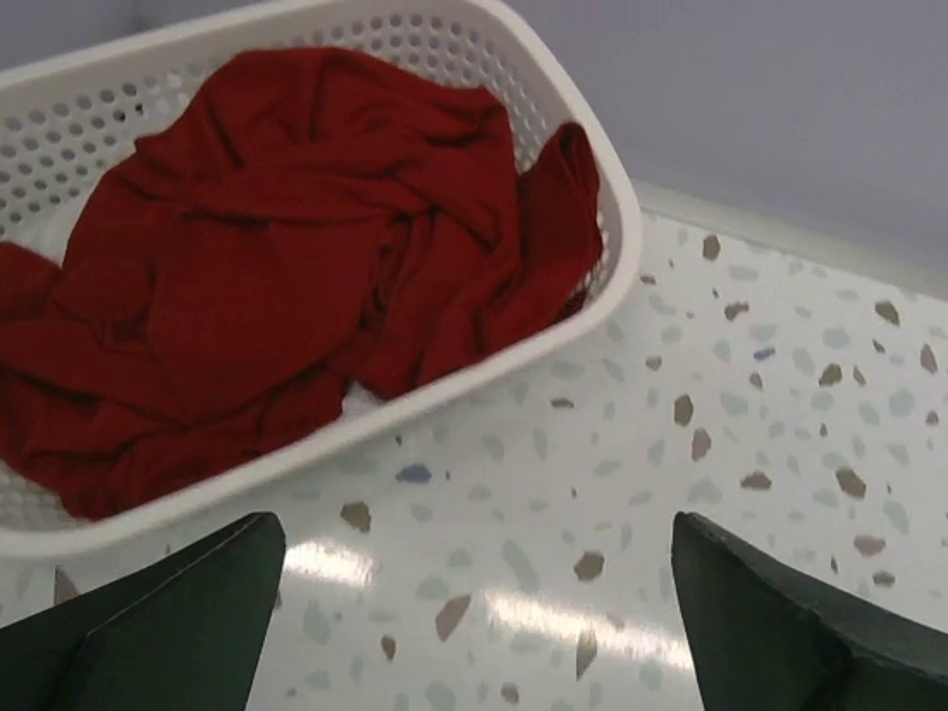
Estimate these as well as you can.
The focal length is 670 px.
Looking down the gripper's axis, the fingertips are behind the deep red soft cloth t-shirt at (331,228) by 22.1 centimetres.
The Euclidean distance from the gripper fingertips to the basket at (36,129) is 35.0 centimetres.
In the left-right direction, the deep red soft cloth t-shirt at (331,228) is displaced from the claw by 8.3 centimetres to the left.
